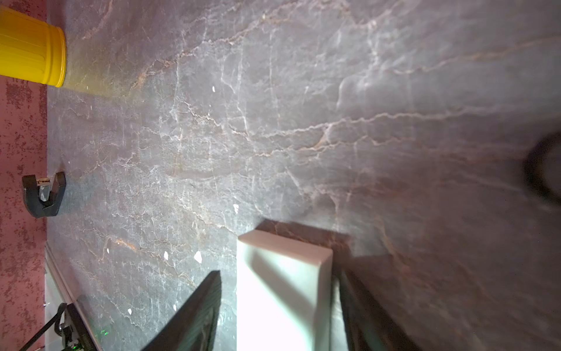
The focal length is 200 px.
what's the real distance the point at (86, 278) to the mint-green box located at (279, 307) 0.382 metres
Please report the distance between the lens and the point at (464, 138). 0.072 metres
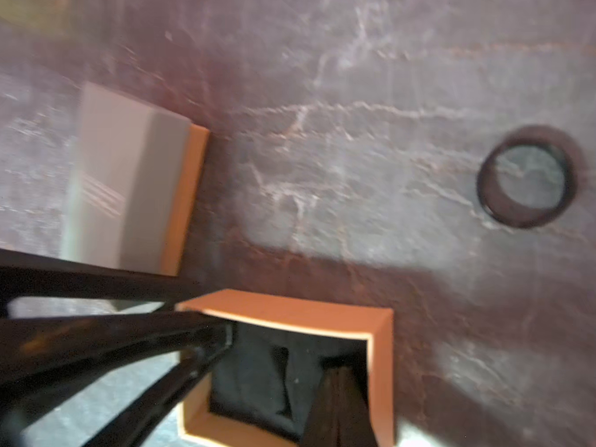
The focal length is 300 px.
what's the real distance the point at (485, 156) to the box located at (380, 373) 0.068 metres
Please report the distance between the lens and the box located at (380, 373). 0.087 metres
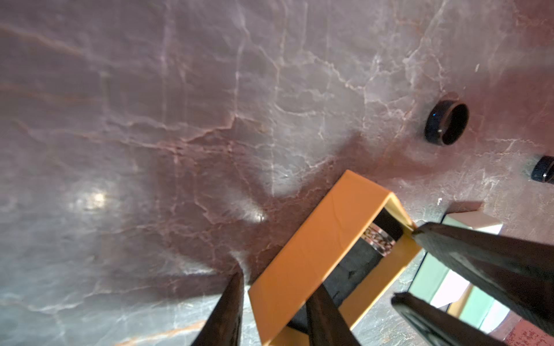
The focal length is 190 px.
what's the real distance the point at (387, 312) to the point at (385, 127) 0.161 metres
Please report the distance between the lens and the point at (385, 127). 0.097 metres
